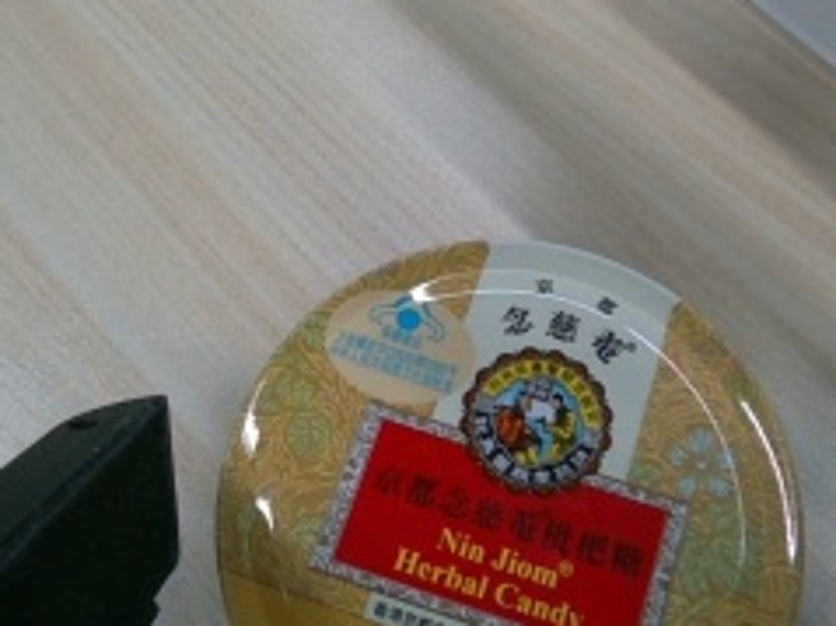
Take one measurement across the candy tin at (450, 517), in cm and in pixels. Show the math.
Physical size ≈ 6.8 cm
Endpoints: (218, 517), (799, 517)
Size in the image = 799 - 218 = 581 px
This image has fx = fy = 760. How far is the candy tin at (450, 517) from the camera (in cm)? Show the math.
Depth = focal length · physical size / size in the image = 760 · 6.8 / 581 = 8.9 cm
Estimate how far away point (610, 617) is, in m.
0.086
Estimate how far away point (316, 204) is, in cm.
12.7
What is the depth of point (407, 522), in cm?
8.9
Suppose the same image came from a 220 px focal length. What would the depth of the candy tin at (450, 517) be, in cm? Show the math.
Depth = focal length · physical size / size in the image = 220 · 6.8 / 581 = 2.6 cm
